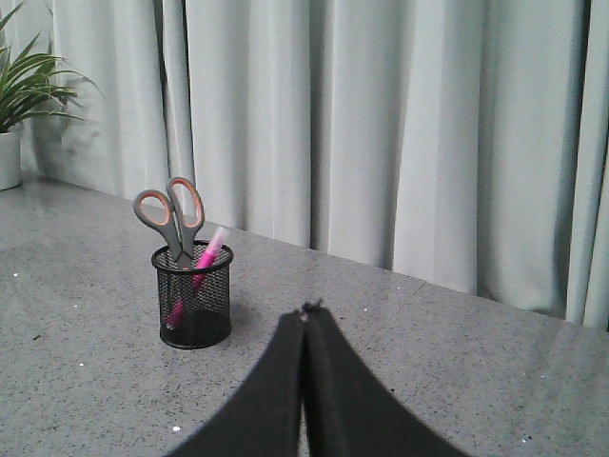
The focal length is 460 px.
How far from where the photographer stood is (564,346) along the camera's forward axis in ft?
1.84

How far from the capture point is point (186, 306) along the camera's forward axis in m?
0.51

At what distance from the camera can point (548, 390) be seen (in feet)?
1.57

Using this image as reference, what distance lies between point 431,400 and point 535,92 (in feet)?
1.36

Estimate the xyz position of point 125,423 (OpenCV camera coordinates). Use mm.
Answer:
(-160, 178, 410)

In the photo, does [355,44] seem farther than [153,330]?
Yes

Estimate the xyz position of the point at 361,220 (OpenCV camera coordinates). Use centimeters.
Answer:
(8.6, 0.3, 75.8)

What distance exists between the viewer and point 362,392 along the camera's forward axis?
0.08 meters

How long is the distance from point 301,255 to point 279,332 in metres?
0.69

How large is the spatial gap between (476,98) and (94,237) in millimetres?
660

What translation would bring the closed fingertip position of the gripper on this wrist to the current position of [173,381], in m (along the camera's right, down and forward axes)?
(-0.134, 0.129, 0.348)

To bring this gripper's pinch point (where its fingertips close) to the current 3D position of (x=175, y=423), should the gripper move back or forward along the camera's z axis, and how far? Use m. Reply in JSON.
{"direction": "forward", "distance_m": 0.296}

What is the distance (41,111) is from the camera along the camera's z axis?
109.2cm

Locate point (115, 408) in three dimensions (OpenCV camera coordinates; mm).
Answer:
(-174, 172, 425)

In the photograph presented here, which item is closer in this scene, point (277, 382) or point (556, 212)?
point (277, 382)

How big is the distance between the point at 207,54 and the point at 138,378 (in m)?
0.56

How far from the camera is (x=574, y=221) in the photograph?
2.006 ft

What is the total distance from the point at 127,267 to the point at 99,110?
48.0cm

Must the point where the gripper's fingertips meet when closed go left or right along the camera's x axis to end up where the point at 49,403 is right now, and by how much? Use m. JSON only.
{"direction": "left", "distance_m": 0.235}

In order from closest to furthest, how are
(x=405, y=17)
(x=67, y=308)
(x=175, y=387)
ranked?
(x=175, y=387) < (x=67, y=308) < (x=405, y=17)

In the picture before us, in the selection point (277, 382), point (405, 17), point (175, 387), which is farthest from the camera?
point (405, 17)

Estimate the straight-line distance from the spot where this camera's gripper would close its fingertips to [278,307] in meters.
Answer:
0.51

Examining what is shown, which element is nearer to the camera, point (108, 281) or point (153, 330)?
point (153, 330)

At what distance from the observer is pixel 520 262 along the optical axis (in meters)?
0.68

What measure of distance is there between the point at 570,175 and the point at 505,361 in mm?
264

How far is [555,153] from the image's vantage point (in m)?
0.61

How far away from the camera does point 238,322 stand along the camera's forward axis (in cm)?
57.9
